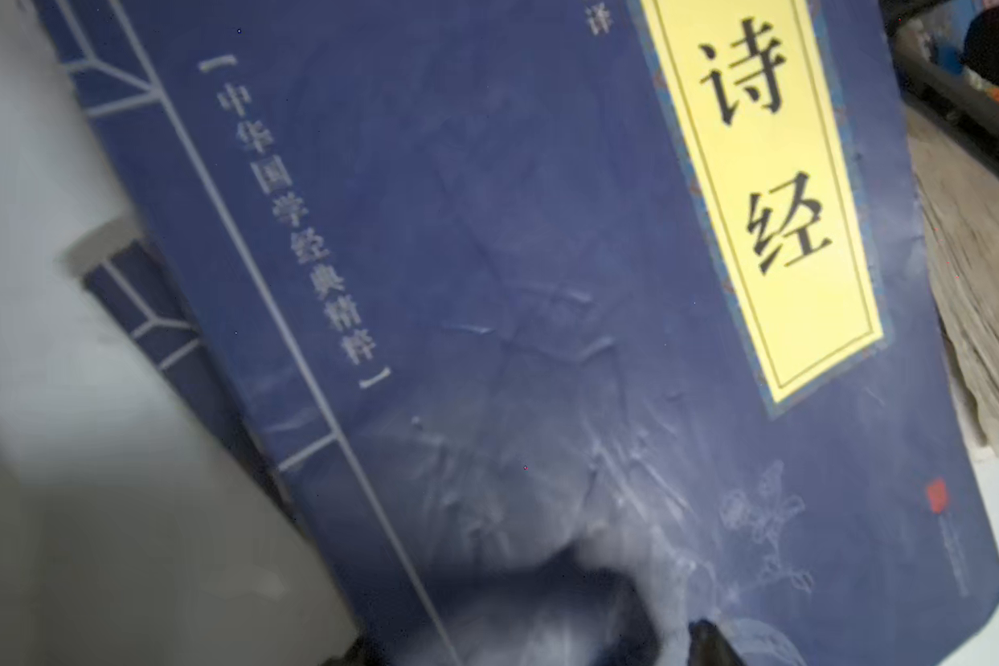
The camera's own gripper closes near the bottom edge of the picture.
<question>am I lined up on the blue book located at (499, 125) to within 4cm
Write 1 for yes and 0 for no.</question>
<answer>0</answer>
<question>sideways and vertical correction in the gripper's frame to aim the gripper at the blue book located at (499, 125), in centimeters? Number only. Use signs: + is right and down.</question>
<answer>(-0.6, -7.7)</answer>
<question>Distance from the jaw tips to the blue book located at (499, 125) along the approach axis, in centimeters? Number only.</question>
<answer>4.3</answer>
